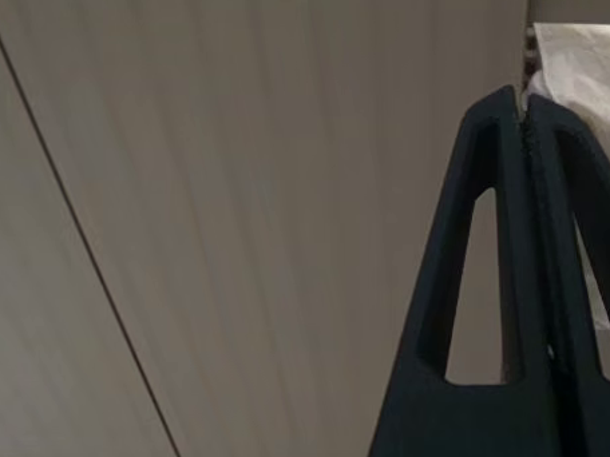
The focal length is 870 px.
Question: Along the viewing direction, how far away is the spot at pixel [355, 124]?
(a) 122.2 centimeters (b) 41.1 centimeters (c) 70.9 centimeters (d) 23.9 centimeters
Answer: c

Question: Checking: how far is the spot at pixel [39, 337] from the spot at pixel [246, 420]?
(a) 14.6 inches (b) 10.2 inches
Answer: b

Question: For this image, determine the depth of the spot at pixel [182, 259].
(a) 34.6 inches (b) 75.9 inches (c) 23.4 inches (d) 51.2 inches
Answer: a

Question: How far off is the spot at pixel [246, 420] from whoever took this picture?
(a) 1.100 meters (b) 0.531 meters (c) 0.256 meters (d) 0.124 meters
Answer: a

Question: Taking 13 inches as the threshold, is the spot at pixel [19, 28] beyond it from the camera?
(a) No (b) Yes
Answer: b

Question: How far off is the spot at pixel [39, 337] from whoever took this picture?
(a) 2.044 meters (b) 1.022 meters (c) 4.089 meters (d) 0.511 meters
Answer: b

